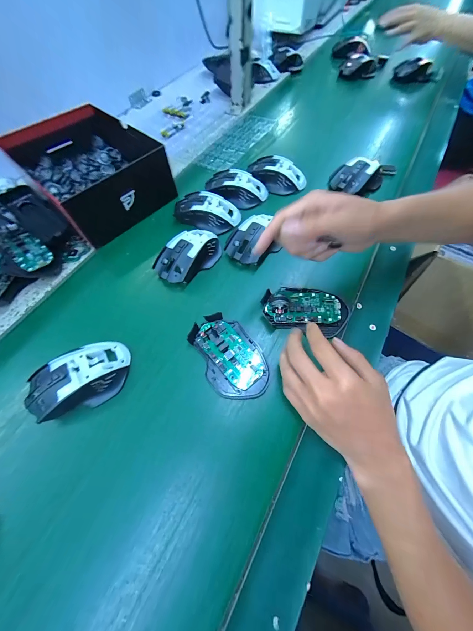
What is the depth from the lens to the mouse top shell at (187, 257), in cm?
36.6
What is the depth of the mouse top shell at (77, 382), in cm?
28.8
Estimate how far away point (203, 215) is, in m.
0.392
